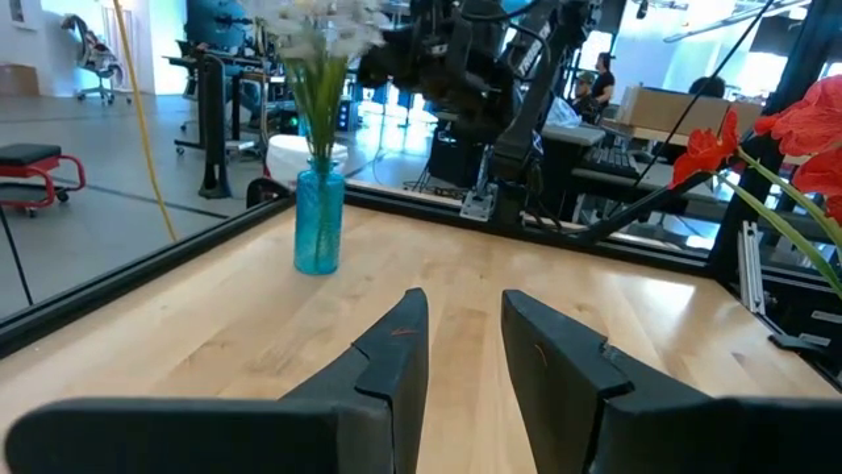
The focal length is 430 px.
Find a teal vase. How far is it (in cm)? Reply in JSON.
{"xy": [320, 190], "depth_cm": 49.5}
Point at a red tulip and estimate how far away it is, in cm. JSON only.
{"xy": [708, 150], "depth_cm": 21.3}
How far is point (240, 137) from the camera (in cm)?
474.0
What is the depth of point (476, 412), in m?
0.339
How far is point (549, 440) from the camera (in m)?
0.077
